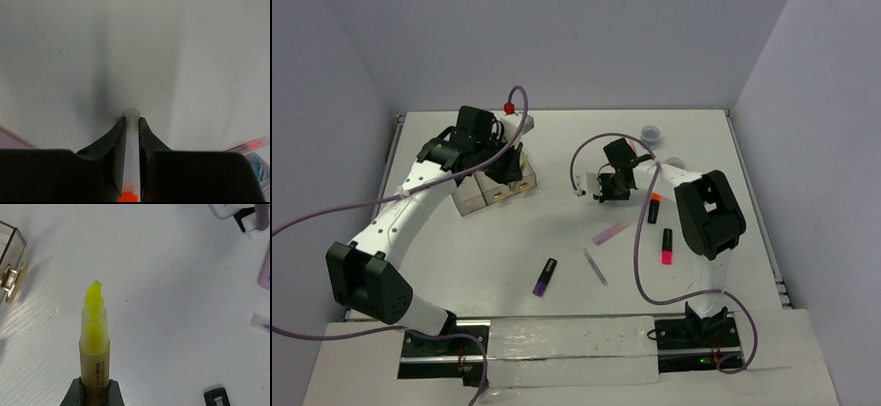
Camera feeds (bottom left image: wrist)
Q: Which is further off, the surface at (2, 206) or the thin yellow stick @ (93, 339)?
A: the surface at (2, 206)
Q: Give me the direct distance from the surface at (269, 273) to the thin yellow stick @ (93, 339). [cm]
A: 30.2cm
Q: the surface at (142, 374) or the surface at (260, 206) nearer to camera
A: the surface at (260, 206)
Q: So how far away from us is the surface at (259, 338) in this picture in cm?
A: 37.9cm
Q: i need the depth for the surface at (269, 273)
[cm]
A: 37.1cm
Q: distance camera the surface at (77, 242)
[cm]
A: 34.4cm
